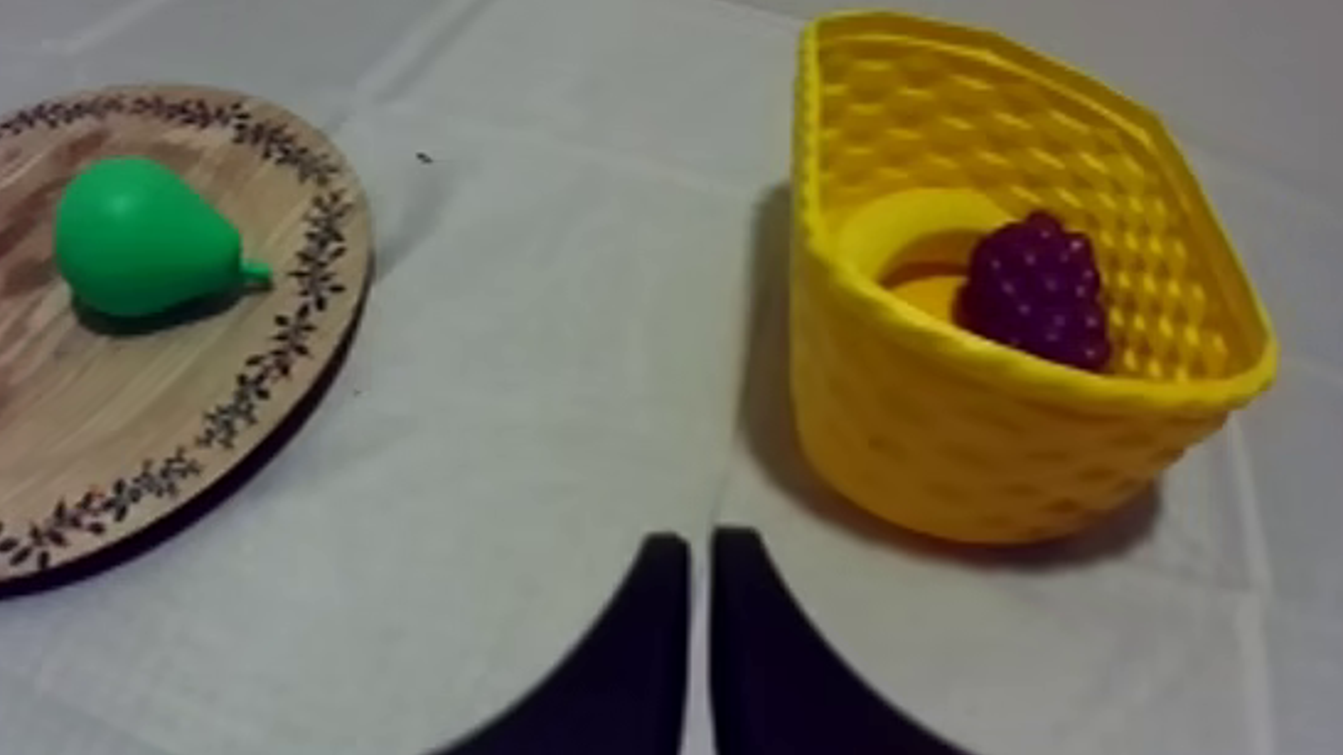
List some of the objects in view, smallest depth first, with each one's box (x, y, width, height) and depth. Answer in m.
green toy pear: [54, 157, 217, 163]; 0.300 m
purple toy grapes: [957, 211, 155, 160]; 0.381 m
yellow basket: [790, 12, 489, 532]; 0.435 m

